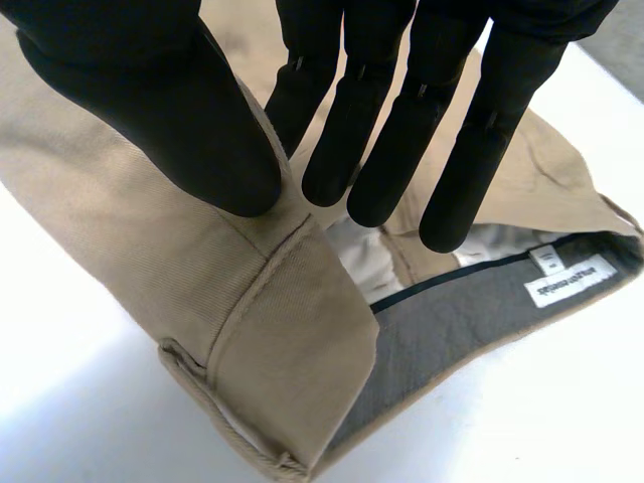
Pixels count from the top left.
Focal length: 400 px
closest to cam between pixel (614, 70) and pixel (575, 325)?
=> Pixel (575, 325).
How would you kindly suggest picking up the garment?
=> Gently pinch the waistband and lift.
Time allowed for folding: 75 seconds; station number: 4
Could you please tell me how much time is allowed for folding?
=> 75 seconds
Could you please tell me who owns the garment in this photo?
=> I'm sorry, but the photo doesn't show who owns it.
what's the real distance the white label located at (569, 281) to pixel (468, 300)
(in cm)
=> ~8.6 cm.
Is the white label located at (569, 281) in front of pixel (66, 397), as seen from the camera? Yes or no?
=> No.
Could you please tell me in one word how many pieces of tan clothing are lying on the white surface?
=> One
